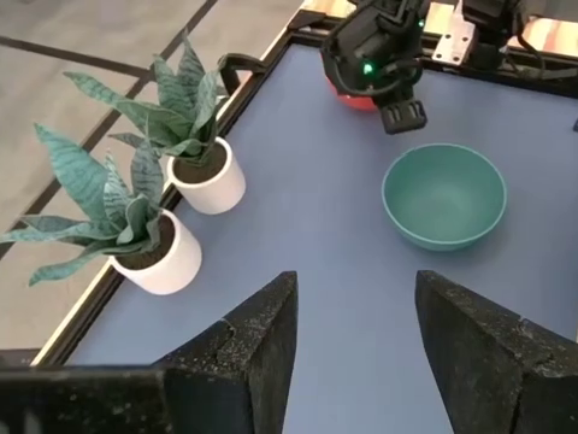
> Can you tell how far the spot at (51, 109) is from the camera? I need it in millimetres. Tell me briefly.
The spot at (51, 109) is at a depth of 2365 millimetres.
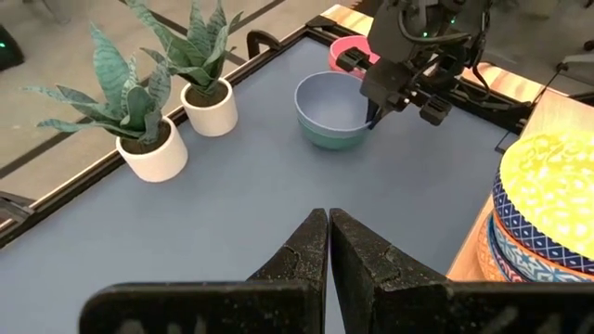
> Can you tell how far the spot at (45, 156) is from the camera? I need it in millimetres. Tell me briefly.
The spot at (45, 156) is at a depth of 1715 millimetres.
